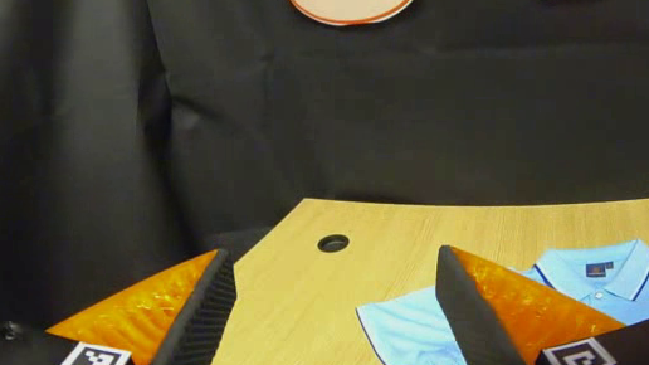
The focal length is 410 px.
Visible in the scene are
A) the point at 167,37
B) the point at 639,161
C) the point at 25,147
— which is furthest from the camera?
the point at 167,37

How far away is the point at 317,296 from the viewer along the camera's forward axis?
590mm

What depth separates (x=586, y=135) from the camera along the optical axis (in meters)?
0.533

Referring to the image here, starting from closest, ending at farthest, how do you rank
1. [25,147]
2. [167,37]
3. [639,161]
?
[639,161] → [25,147] → [167,37]

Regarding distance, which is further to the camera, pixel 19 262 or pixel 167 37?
pixel 167 37

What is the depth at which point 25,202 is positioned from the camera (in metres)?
0.647

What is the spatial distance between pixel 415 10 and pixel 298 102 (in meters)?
0.312

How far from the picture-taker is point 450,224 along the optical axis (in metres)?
0.677

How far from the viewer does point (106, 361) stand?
0.078 m

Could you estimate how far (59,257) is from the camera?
0.710 metres

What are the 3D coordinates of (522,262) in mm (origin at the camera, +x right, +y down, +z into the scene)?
(288, 148, 540)

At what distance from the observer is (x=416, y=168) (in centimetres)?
72.0

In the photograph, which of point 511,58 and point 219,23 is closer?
point 511,58

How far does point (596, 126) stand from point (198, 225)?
855 mm

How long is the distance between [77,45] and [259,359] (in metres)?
0.747

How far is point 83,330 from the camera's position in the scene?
0.095 m

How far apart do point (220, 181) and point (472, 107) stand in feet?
1.842

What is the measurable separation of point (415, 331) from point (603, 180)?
0.414 metres

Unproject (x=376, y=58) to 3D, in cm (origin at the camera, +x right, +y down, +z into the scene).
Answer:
(8.8, -23.2, 63.4)

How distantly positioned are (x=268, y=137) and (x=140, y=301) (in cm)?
73.0

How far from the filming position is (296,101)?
76.7cm

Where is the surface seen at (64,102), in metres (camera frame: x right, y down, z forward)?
(-0.536, -0.155, 0.690)

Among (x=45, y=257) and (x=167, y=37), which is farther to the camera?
(x=167, y=37)
